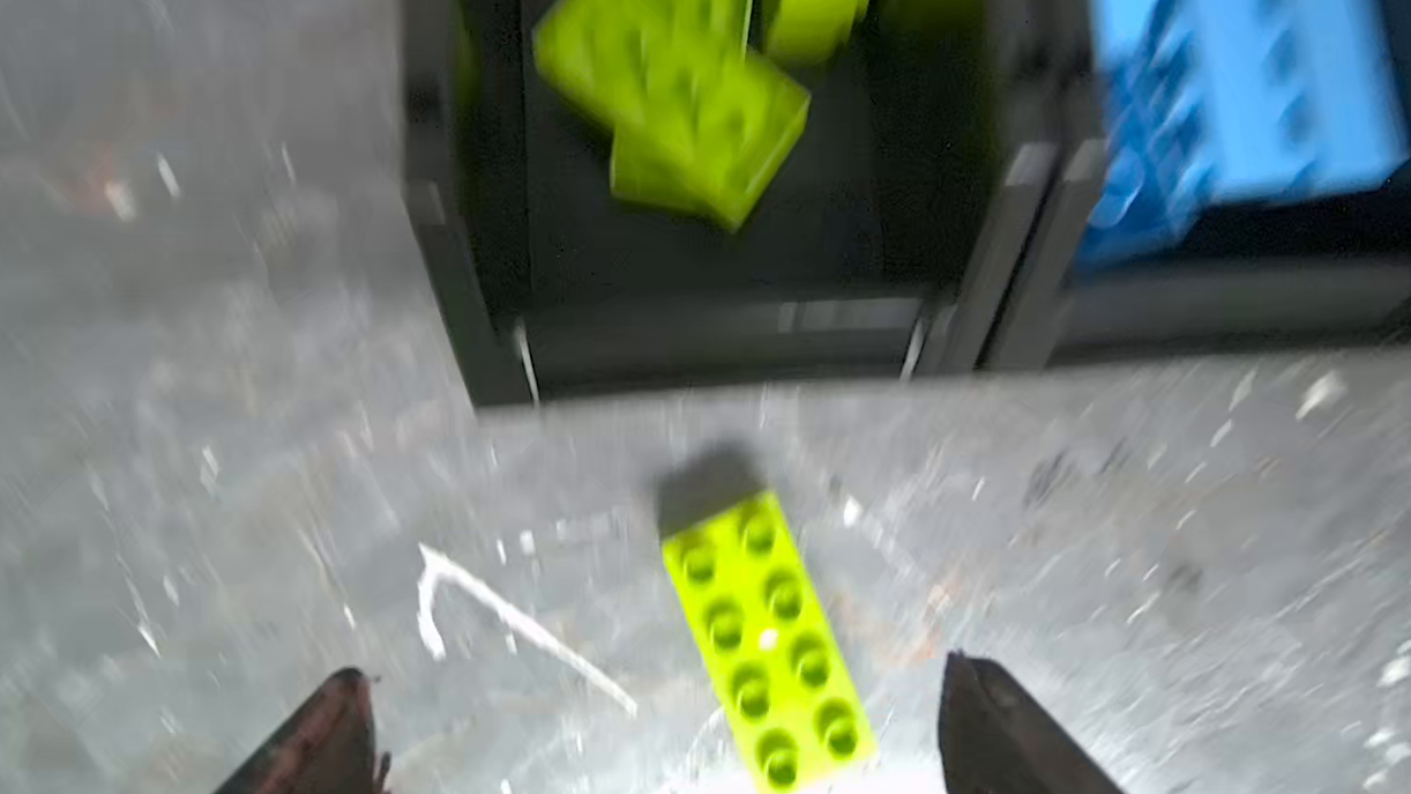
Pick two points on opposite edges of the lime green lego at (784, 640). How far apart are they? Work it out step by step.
Physical size: about 3.2 cm
Opposite edges: (708, 671), (827, 623)
Apparent size = sqrt((827 - 708)^2 + (671 - 623)^2) = 128 px
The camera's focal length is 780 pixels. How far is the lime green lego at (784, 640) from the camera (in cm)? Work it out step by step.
Distance = focal length * physical size / apparent size = 780 * 3.2 / 128 = 19.5 cm
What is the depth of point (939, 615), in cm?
21.4
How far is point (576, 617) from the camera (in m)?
0.211
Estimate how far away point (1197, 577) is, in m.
0.217
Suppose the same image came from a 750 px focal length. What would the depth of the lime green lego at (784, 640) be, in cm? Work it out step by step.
Distance = focal length * physical size / apparent size = 750 * 3.2 / 128 = 18.8 cm
